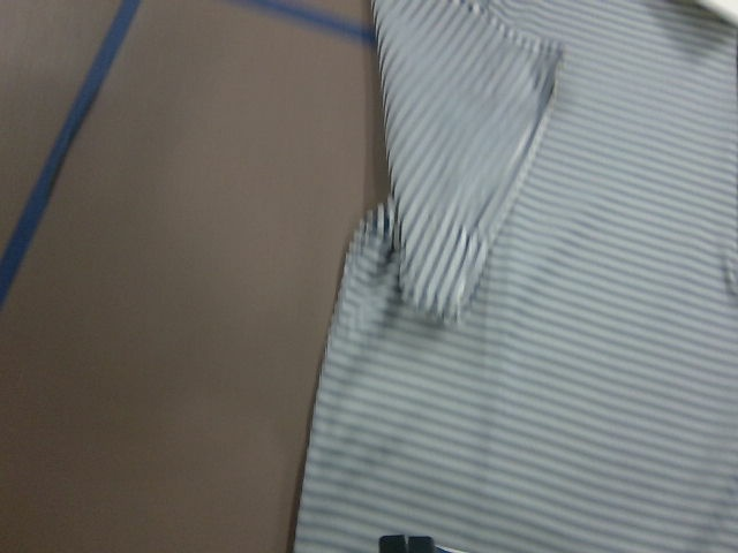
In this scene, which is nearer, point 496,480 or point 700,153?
point 496,480

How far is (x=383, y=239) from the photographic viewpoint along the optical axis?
0.286 m

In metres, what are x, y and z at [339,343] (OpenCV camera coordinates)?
(-0.015, 0.033, 0.273)

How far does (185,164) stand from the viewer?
0.284 metres

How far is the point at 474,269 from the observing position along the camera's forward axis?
0.285m

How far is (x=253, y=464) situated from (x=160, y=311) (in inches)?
3.47

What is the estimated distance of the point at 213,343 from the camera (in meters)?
0.267

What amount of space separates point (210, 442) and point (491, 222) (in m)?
0.184

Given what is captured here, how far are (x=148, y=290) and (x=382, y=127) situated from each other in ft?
0.498

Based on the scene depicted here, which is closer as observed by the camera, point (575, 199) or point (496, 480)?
point (496, 480)

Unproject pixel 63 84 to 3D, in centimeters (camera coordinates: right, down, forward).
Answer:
(-16.2, -10.4, 28.4)

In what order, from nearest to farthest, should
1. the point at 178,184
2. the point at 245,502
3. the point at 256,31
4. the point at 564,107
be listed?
the point at 245,502 → the point at 178,184 → the point at 256,31 → the point at 564,107

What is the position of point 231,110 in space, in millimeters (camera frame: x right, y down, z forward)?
(-75, -93, 292)

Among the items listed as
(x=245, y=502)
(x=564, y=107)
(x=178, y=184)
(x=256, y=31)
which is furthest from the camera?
(x=564, y=107)

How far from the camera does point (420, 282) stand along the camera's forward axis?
0.920 ft

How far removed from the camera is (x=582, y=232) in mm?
303

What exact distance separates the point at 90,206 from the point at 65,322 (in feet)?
0.196

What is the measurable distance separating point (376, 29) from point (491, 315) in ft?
0.579

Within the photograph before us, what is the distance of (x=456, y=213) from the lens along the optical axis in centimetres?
29.1

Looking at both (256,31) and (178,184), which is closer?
(178,184)

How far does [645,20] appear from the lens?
34.4cm

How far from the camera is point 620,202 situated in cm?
31.3

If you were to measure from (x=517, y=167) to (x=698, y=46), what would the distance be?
0.161 m
